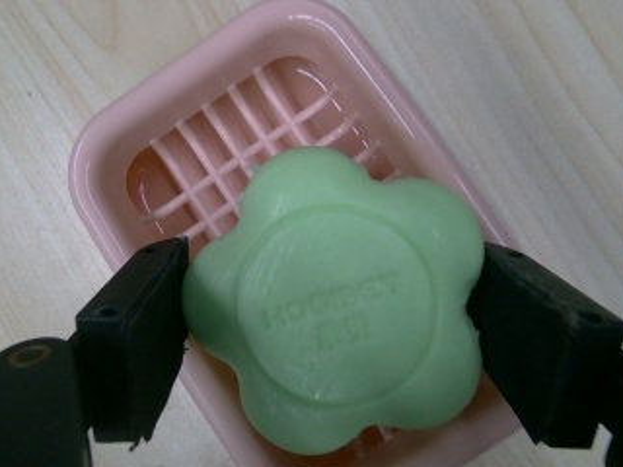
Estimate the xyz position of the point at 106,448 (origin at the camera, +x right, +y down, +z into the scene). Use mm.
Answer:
(-62, 65, 122)

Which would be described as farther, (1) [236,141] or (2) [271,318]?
(1) [236,141]

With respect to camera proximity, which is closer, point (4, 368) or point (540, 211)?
point (4, 368)

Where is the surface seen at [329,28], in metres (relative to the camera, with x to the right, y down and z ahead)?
(0.004, -0.051, 0.106)

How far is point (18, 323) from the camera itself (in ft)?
0.443

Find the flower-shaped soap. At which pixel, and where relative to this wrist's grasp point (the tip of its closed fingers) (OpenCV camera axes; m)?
(337,296), offset (0.004, 0.006, -0.032)

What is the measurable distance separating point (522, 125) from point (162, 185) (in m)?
0.113

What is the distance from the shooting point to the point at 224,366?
10.2cm

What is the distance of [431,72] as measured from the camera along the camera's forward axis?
138mm

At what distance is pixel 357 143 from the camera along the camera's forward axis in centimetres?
11.7

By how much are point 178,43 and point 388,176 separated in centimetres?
8.4

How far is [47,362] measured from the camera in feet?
0.194

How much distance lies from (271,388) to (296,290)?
0.080 ft

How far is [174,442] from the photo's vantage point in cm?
13.4

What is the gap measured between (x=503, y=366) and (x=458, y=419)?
0.027 metres

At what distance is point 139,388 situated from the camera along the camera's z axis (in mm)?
67

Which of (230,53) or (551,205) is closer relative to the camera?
(230,53)

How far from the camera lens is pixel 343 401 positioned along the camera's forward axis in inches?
3.26
